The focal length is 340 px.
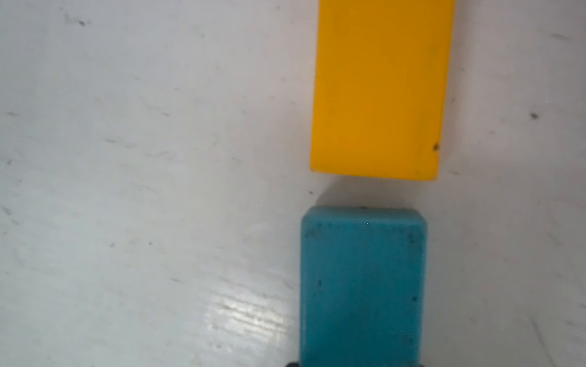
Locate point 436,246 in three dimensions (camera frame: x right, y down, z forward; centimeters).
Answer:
(3.8, 1.5, 8.3)

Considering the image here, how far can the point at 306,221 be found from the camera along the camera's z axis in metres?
0.076

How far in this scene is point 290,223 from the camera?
0.091 m

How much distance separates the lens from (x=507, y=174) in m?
0.076

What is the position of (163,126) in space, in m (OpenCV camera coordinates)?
(-0.032, -0.014, 0.095)

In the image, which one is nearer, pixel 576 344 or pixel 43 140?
pixel 576 344

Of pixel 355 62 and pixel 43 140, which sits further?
pixel 43 140

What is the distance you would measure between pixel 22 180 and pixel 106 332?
0.149 feet

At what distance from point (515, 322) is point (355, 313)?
4.6cm

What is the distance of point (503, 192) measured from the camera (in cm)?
7.7

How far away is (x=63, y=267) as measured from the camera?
0.108 meters

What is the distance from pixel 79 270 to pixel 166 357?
34 mm

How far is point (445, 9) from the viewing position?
0.218 ft

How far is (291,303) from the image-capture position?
9.5 centimetres

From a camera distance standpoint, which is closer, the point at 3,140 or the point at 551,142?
the point at 551,142

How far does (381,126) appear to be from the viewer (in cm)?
7.2
